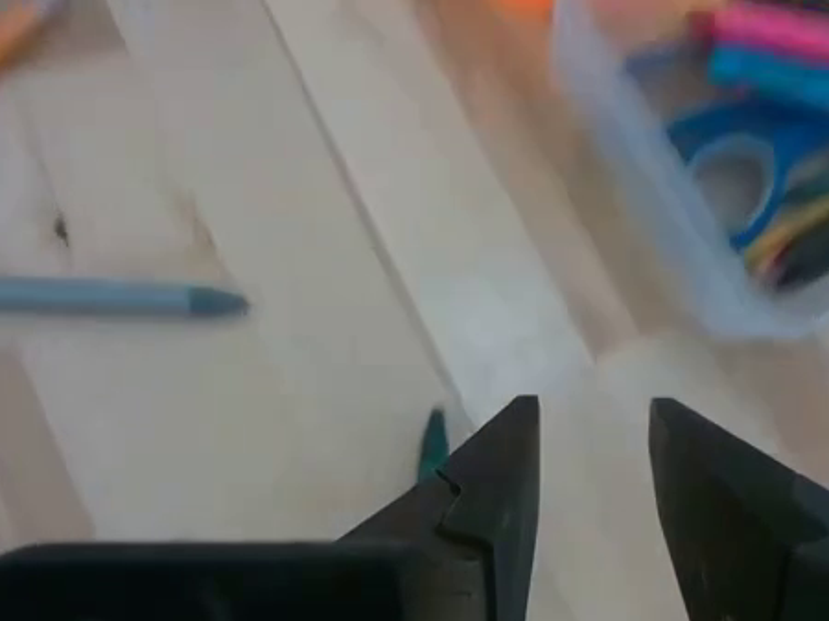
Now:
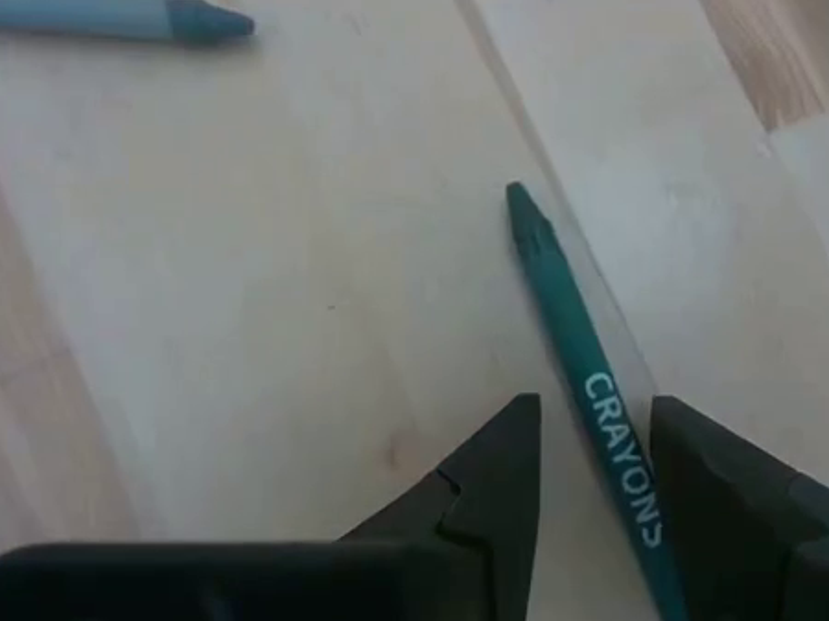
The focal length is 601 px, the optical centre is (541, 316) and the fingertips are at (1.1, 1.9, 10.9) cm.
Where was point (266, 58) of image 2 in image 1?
[256, 321]
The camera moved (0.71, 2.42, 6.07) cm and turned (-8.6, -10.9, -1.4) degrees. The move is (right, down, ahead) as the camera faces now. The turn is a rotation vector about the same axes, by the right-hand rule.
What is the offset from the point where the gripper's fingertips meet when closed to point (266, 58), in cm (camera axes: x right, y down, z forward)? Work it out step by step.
In image 1: (256, 321)
Lens distortion: small
Without the rotation = (256, 321) rotated by (8.6, 10.9, 1.4) degrees = (385, 227)
Disparity in y = 227 − 58 = 169 px
Pixels from centre = 227 − 316 = -89 px
Depth = (focal length × move down − pixels from centre × move ahead) ÷ disparity = (601 × 2.42 − (-89) × 6.07) ÷ 169 = (1454.42 − (-540.23)) ÷ 169 = 1994.65 ÷ 169 = 11.8 cm
Right of the camera = (x − centre x) × depth ÷ focal length = (266 − 541) × 11.8 ÷ 601 = -5.4 cm
Down from the camera = (y − centre y) × depth ÷ focal length = (58 − 316) × 11.8 ÷ 601 = -5.1 cm
Offset = (right, down, depth) − fingertips = (-5.4, -5.1, 11.8) − (1.1, 1.9, 10.9) = (-6.5, -7.0, 0.9) cm
If I closed now, would that point be between the fingertips? no
